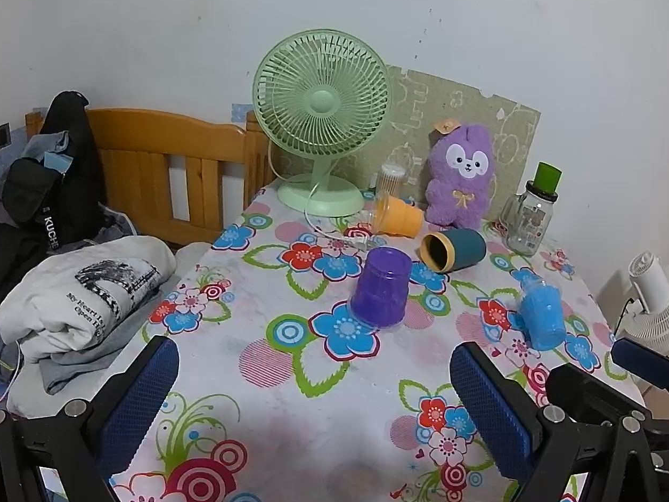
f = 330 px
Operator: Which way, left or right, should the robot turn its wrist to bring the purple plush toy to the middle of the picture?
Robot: right
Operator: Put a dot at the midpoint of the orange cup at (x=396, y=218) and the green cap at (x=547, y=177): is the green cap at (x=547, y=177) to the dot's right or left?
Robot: right
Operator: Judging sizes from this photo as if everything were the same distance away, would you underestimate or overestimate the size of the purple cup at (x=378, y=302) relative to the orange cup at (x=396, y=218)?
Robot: overestimate
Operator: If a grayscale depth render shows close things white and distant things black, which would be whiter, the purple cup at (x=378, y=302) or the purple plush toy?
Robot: the purple cup
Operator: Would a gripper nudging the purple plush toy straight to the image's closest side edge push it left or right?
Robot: right
